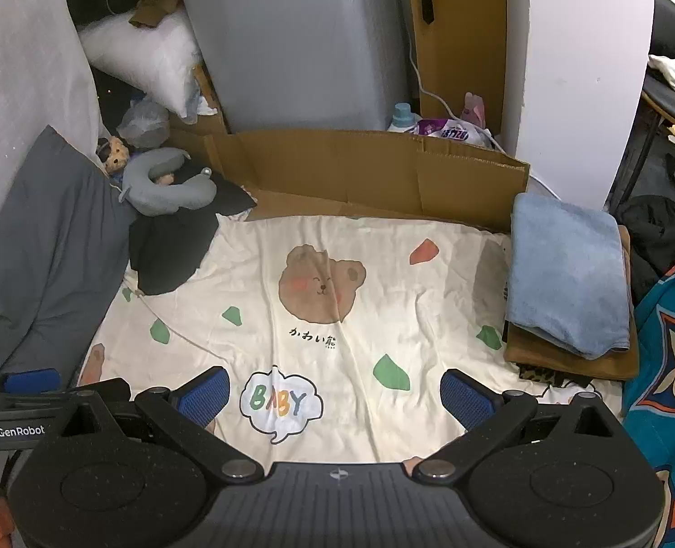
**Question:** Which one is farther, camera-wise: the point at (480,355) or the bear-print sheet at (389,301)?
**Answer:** bear-print sheet at (389,301)

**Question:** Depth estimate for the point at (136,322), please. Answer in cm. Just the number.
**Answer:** 77.3

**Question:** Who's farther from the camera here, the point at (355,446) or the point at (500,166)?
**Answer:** point at (500,166)

